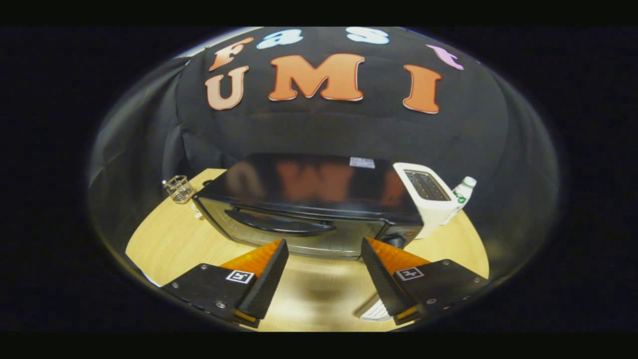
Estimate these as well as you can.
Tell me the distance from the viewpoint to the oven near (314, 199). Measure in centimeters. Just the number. 24.0
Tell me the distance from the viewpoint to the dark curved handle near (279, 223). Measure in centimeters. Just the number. 21.1
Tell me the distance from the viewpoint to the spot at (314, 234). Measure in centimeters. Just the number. 20.6
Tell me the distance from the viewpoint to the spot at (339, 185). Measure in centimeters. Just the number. 27.7
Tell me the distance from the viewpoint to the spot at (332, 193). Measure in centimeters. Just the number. 25.7
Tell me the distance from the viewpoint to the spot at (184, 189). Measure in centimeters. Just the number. 54.8
